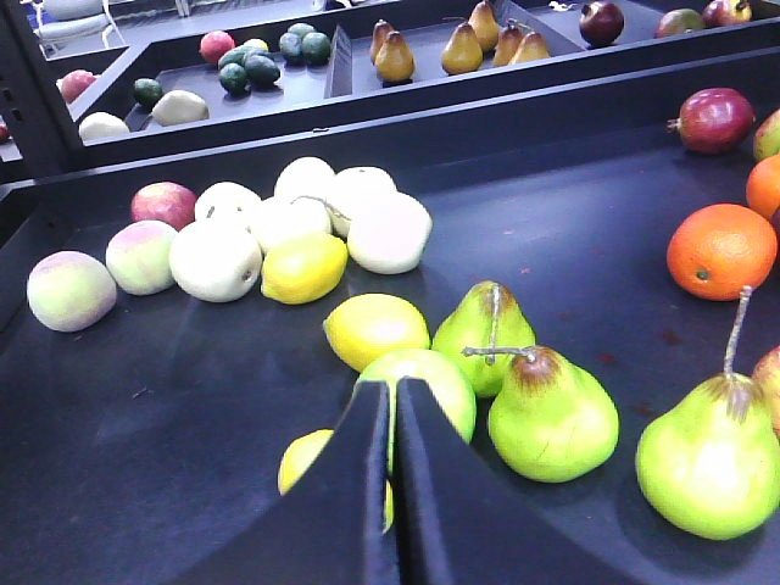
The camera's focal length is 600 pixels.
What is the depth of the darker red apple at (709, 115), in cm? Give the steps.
True size ≈ 7.7 cm
Opposite edges: (690, 96), (737, 144)
Size in pixels = √((737 − 690)² + (144 − 96)²) = 67 px
Depth = focal length × true size / size in pixels = 600 × 7.7 / 67 = 69.0 cm
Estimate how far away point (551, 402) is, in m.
0.350
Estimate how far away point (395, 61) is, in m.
1.131
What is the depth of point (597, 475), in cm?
38.3
